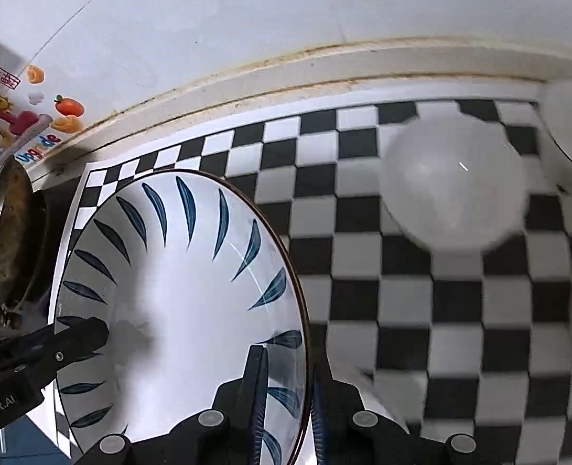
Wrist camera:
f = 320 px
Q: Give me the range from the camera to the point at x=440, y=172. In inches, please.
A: Somewhere near 9.8 inches.
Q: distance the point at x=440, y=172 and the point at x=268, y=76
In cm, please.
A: It comes to 22.0 centimeters.
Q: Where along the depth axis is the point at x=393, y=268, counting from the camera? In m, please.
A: 0.250 meters or so.
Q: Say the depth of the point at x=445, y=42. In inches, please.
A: It's roughly 10.2 inches from the lens.
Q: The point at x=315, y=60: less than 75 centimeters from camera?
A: Yes.
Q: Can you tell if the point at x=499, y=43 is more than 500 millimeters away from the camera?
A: No.
